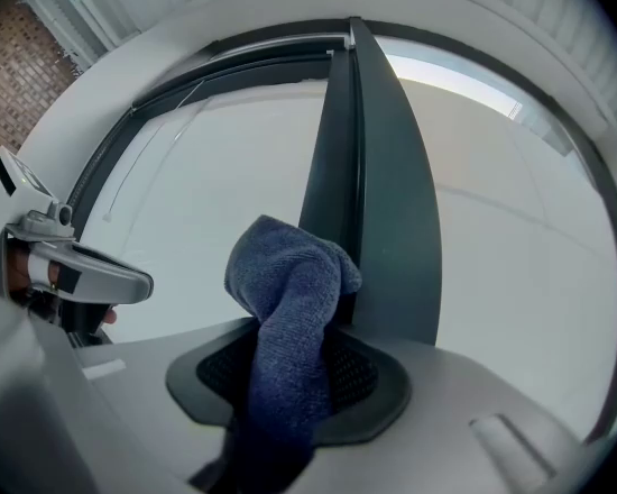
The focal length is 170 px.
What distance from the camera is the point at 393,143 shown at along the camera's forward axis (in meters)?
0.135

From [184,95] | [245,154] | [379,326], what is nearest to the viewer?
[379,326]

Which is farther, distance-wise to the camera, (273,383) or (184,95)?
(184,95)

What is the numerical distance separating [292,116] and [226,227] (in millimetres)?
270

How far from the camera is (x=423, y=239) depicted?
109mm

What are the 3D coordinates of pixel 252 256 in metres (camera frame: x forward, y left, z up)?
(0.107, 0.036, -0.006)

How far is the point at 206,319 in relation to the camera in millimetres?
198

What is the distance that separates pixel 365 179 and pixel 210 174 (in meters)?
0.285

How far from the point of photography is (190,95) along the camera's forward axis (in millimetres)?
350

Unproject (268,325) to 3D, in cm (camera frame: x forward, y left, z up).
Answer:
(8.3, 2.0, -4.1)

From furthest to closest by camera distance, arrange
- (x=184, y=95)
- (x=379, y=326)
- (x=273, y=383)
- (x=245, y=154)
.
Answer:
(x=184, y=95) > (x=245, y=154) > (x=379, y=326) > (x=273, y=383)

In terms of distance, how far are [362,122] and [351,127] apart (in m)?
0.013

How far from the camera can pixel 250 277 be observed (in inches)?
3.98

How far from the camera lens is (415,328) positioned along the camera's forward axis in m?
0.094

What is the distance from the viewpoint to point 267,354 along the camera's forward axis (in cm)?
7.3

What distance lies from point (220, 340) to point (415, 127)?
0.240 meters

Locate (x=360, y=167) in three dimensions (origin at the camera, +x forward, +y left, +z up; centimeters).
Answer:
(13.3, -4.5, 6.6)

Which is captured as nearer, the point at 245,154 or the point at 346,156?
the point at 346,156

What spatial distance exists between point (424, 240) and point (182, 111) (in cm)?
73.2

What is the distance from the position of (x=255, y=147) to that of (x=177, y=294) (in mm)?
290

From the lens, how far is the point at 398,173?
0.125m

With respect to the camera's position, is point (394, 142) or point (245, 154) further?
point (245, 154)

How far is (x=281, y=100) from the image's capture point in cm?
32.4
